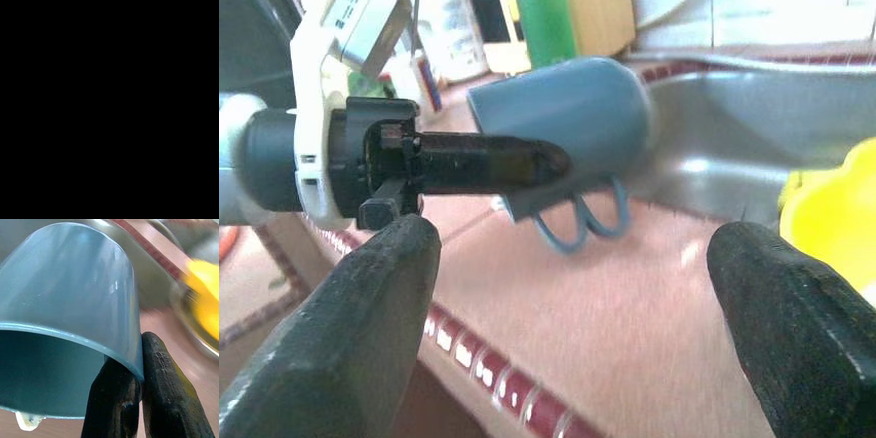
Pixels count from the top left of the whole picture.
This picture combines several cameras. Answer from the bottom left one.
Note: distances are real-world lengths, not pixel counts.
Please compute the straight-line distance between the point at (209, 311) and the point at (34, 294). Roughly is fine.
From the point at (209, 311) to the point at (34, 294) it is 18 centimeters.

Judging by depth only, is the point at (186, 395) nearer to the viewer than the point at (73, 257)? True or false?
true

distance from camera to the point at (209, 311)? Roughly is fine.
Along the camera's viewing axis, the point at (209, 311) is 18 centimeters out.

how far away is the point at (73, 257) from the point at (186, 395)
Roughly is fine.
Going straight from the point at (186, 395) to the point at (73, 257) covers 7 centimeters.

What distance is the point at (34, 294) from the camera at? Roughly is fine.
From the lens, the point at (34, 294) is about 6 centimeters away.

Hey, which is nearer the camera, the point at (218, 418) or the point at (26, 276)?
In this photo, of the point at (218, 418) and the point at (26, 276), the one closer to the camera is the point at (26, 276).

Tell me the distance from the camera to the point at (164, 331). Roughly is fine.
In camera coordinates, the point at (164, 331) has a depth of 21 centimeters.

